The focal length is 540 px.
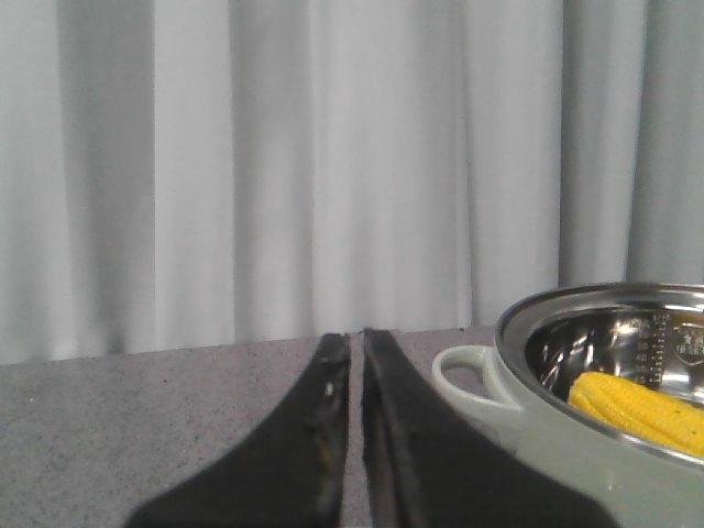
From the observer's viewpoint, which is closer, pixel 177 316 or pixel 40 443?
pixel 40 443

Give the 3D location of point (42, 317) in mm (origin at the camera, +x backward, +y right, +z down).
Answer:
(-619, -351, 85)

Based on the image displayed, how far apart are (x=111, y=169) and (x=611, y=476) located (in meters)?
0.551

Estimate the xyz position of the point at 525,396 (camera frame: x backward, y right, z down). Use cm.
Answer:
(-26.5, 8.4, 7.5)

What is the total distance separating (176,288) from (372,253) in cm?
23.1

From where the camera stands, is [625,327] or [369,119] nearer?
[625,327]

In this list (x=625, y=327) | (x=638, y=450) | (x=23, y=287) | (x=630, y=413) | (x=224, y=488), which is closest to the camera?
(x=224, y=488)

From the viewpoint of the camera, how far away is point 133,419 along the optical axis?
500 millimetres

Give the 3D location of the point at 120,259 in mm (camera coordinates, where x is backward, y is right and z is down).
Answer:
(-621, -264, 19)

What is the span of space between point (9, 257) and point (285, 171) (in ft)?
1.030

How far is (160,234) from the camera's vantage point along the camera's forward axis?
609 mm

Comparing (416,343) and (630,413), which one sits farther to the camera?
(416,343)

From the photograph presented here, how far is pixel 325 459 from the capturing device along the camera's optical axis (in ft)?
0.214

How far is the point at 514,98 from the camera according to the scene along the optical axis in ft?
2.076

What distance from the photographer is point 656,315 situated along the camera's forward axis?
0.395 meters

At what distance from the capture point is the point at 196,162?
1.956ft

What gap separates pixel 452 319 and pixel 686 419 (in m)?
0.368

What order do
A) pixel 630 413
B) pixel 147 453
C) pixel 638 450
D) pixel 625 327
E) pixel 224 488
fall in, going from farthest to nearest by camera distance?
pixel 147 453 → pixel 625 327 → pixel 630 413 → pixel 638 450 → pixel 224 488

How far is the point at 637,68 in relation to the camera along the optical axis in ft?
2.102

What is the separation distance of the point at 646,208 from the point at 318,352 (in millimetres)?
731

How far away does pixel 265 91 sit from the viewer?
0.612 meters

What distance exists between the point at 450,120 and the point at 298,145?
0.178 meters

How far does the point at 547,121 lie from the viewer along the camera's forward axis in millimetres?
636
